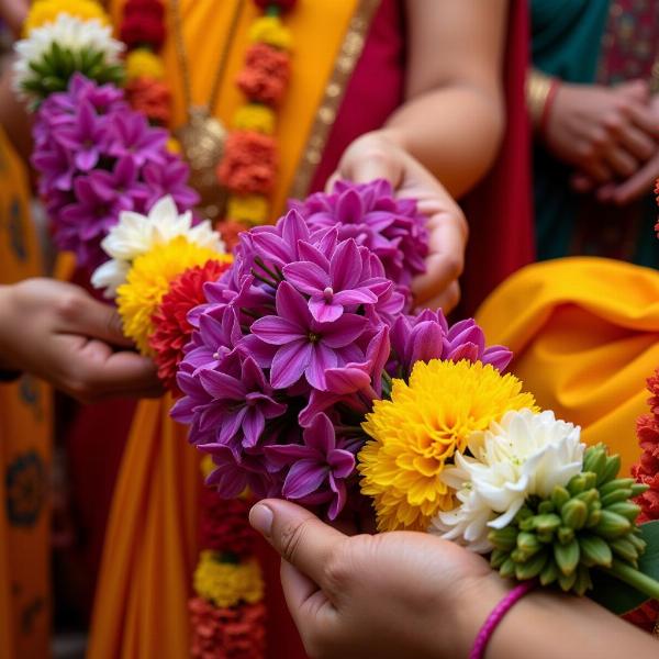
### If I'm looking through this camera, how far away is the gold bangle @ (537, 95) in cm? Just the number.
124.8

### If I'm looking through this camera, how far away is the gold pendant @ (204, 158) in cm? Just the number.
104.8

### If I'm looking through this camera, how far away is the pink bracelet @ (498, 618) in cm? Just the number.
63.3

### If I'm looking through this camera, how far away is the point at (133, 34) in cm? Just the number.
106.4

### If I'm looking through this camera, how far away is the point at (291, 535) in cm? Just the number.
69.5

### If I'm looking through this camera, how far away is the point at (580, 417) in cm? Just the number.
82.1

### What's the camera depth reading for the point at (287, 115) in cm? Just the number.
106.4

